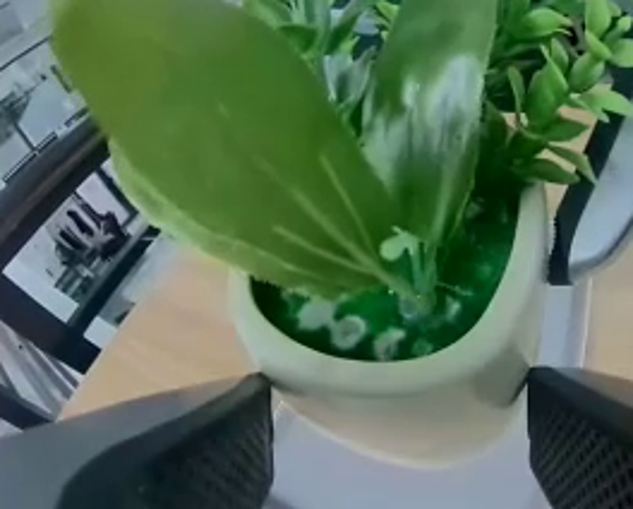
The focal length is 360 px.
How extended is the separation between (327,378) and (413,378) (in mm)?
20

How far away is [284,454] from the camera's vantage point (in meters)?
0.350

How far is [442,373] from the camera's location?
0.073m

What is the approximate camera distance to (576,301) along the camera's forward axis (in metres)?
0.312

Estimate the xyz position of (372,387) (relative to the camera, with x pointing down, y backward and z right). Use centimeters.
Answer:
(2.9, -7.8, 1.2)

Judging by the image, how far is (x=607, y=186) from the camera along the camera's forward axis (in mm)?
75

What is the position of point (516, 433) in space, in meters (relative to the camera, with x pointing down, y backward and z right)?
(0.162, -0.274, 0.165)

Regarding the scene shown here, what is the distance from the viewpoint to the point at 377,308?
0.300ft

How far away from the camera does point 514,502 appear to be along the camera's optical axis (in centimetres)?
24.1

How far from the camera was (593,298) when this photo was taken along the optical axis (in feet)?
1.024

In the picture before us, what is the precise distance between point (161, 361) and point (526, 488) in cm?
47.5

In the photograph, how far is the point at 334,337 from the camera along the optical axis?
93mm

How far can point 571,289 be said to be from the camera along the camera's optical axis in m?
0.323

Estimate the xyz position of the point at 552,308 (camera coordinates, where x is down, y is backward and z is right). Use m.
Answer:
(0.062, -0.322, 0.236)

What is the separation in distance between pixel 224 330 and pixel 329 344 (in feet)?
1.473

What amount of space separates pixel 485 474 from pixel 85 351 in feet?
2.213
